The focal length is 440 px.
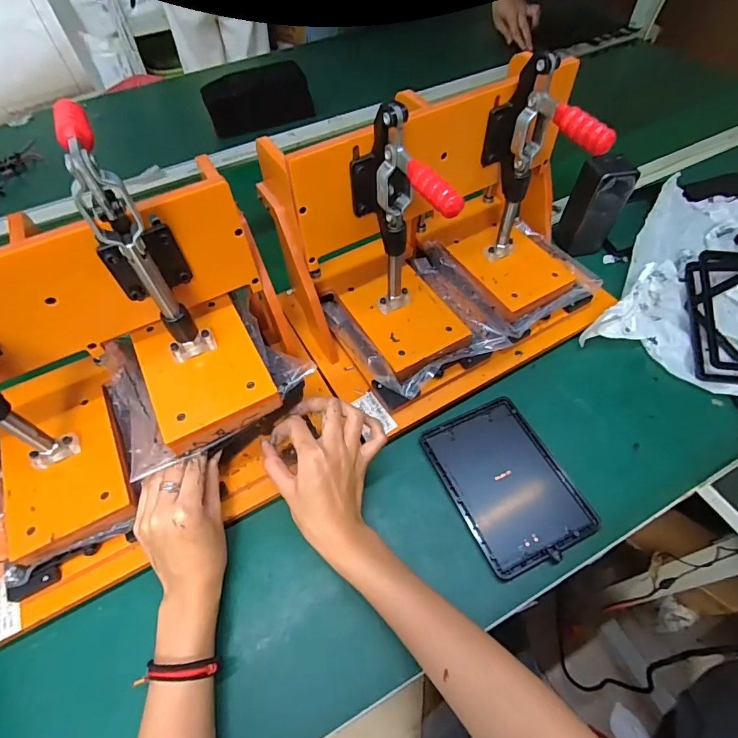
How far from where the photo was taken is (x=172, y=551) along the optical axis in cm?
36.4

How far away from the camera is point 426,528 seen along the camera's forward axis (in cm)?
44.0

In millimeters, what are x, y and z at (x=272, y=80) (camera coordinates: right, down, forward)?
(-190, -568, 864)

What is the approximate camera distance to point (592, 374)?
0.53m

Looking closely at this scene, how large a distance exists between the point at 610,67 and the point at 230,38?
1380 mm

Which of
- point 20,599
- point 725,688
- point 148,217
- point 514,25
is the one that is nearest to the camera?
point 148,217

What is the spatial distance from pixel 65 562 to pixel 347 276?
413mm

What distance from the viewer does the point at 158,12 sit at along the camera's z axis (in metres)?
1.76

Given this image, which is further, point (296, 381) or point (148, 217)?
point (296, 381)

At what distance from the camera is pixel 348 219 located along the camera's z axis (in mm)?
438

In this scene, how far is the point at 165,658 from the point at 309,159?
16.85 inches

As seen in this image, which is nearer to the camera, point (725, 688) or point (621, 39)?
point (725, 688)

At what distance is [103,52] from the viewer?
1886mm

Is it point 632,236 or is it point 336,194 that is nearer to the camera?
point 336,194

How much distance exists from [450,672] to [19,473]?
424mm

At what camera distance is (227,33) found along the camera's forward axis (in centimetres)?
169.7

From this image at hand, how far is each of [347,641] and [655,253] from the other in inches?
24.77

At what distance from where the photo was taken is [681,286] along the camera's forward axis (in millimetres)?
559

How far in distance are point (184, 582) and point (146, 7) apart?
2.24 metres

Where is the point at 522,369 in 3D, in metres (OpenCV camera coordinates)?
(0.188, 0.001, 0.537)

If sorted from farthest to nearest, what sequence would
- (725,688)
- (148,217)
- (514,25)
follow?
(514,25), (725,688), (148,217)

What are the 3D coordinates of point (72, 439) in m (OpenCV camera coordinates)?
(-0.291, 0.069, 0.431)

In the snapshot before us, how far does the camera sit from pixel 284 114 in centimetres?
89.9
